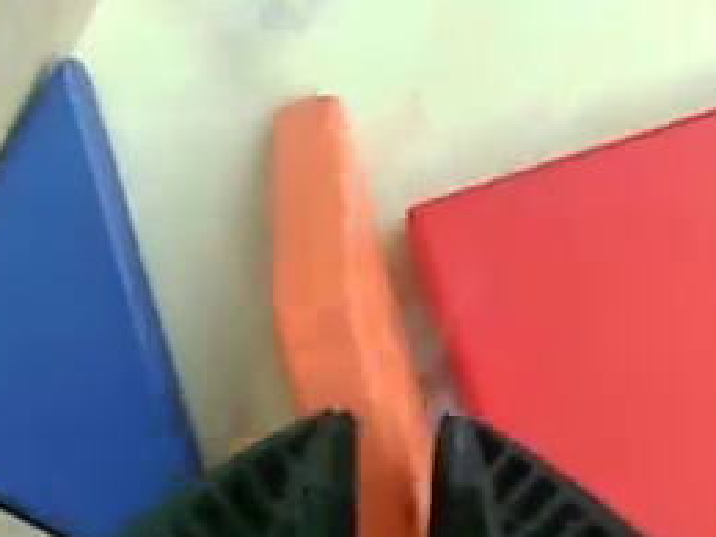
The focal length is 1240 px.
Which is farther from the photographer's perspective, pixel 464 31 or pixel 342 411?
pixel 464 31

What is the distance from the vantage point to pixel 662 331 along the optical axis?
5.48 inches

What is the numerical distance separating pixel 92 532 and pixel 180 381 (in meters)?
0.020

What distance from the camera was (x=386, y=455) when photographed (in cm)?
12.6

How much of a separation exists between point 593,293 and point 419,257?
0.020 metres

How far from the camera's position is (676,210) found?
0.140 metres

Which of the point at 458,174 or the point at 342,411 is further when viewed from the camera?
the point at 458,174

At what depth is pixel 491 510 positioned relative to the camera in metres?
0.106

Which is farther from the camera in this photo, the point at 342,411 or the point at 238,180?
the point at 238,180

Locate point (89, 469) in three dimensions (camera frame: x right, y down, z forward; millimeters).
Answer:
(-29, 22, 140)

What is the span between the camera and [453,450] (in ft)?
0.378

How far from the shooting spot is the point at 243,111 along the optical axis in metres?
0.150

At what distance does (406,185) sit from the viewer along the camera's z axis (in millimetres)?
149

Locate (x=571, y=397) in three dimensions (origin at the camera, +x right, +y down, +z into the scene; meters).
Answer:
(0.024, 0.015, 0.139)

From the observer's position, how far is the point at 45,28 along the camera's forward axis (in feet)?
0.478

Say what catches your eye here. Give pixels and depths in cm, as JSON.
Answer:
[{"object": "blue triangle", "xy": [34, 331], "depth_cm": 14.1}, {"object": "red triangle", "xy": [681, 285], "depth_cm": 14.0}]
